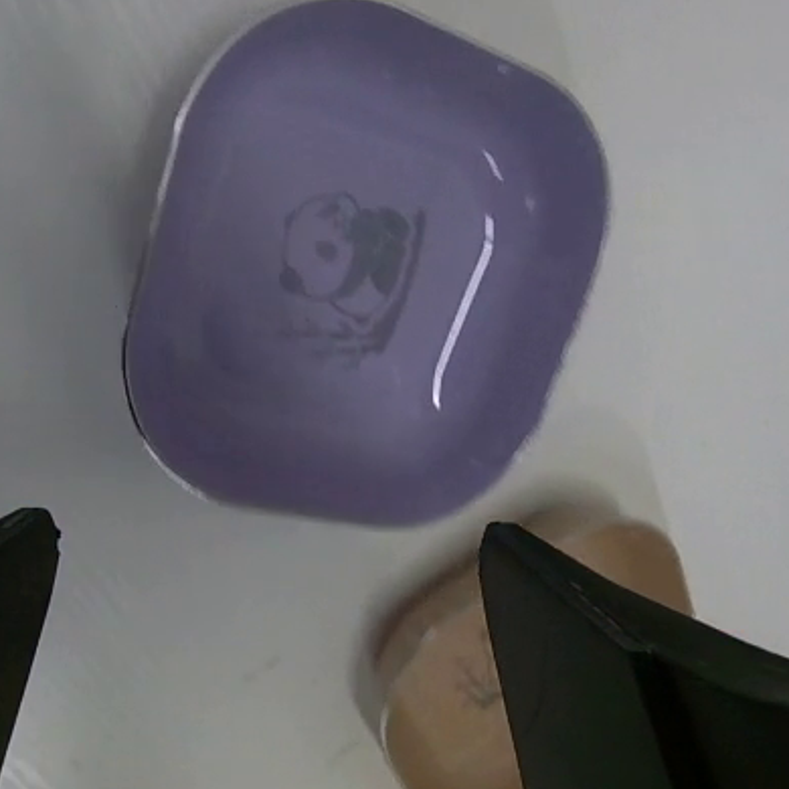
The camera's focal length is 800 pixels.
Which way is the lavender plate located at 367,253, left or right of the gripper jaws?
right
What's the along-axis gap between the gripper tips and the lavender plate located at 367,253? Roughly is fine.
13 cm
